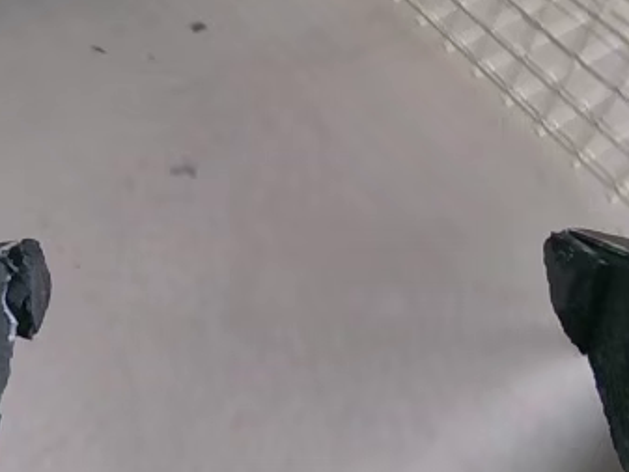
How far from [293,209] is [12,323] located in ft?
0.434

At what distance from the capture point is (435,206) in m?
0.221

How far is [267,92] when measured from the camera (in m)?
0.241

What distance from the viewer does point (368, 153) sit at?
0.230m

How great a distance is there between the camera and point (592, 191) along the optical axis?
22.4 cm

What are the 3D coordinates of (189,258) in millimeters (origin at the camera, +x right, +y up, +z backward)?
(-37, -7, -210)

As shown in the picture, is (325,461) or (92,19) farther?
(92,19)

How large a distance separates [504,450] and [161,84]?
0.152 metres

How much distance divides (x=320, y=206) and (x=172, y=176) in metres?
0.047

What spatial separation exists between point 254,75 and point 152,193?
56 millimetres

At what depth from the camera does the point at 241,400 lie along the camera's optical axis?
0.190m

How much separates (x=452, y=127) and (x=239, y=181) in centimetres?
7.0

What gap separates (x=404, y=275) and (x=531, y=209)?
0.044 m

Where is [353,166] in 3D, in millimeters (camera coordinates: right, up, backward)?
(11, 21, -227)

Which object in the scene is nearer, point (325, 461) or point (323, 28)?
point (325, 461)

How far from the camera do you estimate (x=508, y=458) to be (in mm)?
187

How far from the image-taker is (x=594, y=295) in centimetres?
9.6

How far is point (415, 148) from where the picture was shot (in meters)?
0.231

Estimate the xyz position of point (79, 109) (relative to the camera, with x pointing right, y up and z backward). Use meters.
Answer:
(-0.079, 0.042, -0.235)

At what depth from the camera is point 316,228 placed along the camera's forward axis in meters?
0.217
